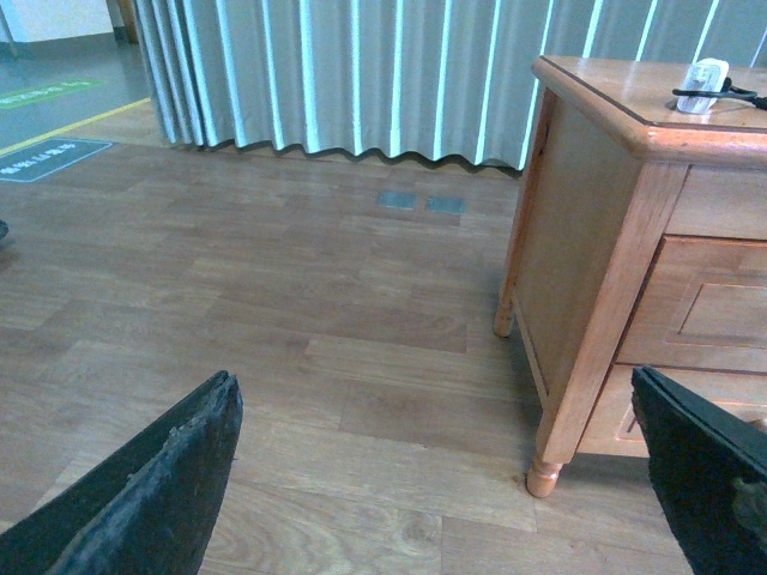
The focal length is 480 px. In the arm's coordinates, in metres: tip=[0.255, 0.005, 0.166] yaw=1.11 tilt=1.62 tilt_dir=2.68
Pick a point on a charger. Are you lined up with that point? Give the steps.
Charger: at (707, 85)
Going straight down, the gripper lands: below the picture
Offset right in the picture: about 0.257 m
Offset up in the picture: about 0.340 m
Picture right, in the arm's axes = (cos(yaw), sin(yaw)) = (cos(1.11), sin(1.11)) = (0.445, 0.896)
Picture up, in the arm's axes = (-sin(yaw), cos(yaw)) = (-0.896, 0.445)
Move = offset right * picture right + offset up * picture up = 0.257 * (0.445, 0.896) + 0.340 * (-0.896, 0.445) = (-0.190, 0.382) m
New position = tip + move = (0.255, 0.005) + (-0.190, 0.382) = (0.065, 0.387) m
Length of the move = sqrt((-0.190)^2 + 0.382^2) = 0.427 m
Lined up (within 0.02 m)? 0.427 >= 0.02, so no
